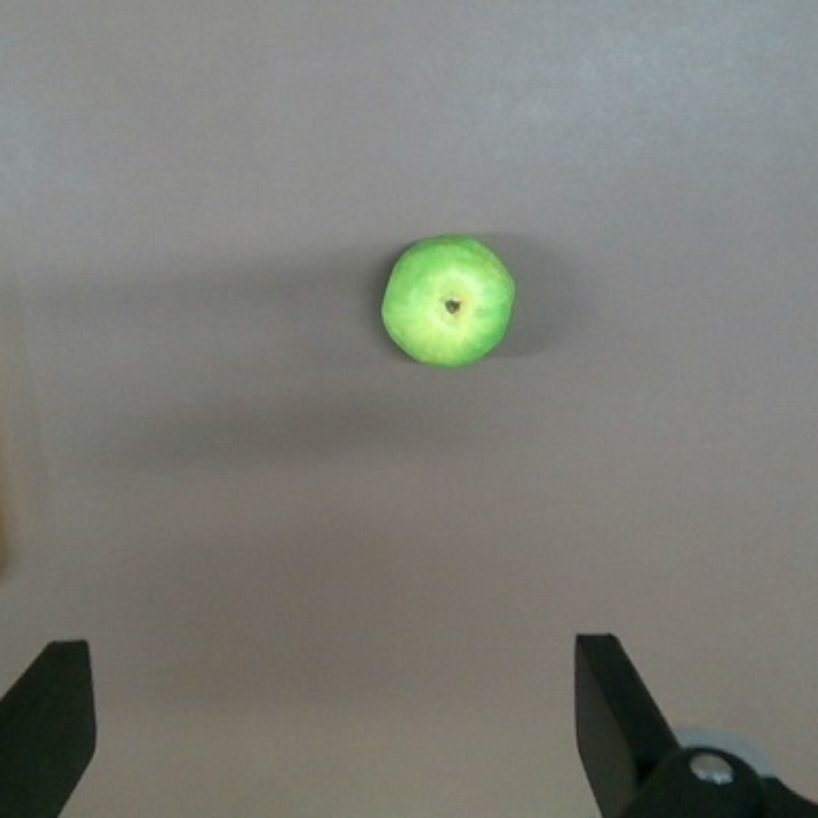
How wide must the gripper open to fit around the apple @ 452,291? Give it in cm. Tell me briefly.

The real width of the apple @ 452,291 is roughly 7.1 centimeters.

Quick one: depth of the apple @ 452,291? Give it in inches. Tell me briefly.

The range from the camera to the apple @ 452,291 is 17.7 inches.

